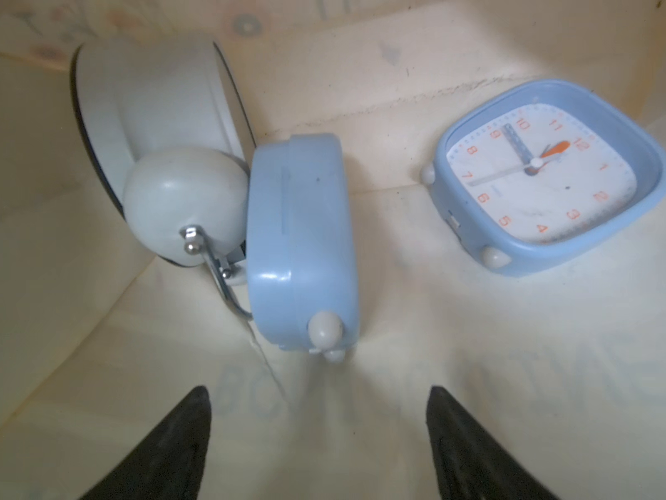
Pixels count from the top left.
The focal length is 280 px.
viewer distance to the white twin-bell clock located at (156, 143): 11.8 cm
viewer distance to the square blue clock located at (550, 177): 15.6 cm
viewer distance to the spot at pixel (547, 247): 14.2 cm
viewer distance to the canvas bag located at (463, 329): 16.2 cm
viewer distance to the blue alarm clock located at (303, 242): 10.8 cm
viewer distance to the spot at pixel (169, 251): 12.2 cm
